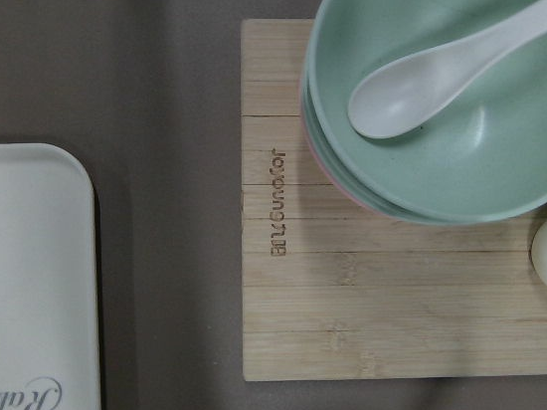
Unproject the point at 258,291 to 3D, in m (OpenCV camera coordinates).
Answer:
(-0.010, 0.057, 0.304)

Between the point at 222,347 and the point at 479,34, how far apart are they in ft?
0.800

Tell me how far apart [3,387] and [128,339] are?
0.090 meters

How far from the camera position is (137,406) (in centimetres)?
31.6

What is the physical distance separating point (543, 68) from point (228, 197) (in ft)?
0.646

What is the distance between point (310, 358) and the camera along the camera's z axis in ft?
1.005

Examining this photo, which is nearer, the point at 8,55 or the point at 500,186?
the point at 500,186

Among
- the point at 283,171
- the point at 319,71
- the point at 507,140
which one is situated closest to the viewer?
the point at 319,71

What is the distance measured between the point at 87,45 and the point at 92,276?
6.09 inches

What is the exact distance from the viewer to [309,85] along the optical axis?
0.199 meters

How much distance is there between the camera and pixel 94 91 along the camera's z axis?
0.310 m

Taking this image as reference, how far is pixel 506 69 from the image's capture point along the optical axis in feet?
0.785

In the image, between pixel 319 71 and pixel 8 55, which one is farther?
pixel 8 55

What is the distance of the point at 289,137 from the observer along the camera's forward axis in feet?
0.986

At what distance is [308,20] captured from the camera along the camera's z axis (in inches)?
11.80

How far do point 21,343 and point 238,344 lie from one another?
0.480 feet

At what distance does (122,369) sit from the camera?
315 mm

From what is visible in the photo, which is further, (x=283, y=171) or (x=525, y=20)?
(x=283, y=171)

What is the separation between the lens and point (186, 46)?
12.19 inches

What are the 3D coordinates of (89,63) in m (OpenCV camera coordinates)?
(-0.123, -0.095, 0.309)

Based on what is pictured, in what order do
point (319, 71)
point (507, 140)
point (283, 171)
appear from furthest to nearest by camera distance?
point (283, 171), point (507, 140), point (319, 71)

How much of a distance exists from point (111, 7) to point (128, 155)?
0.326 feet

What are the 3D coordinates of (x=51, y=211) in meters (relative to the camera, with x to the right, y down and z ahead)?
(-0.149, 0.004, 0.310)
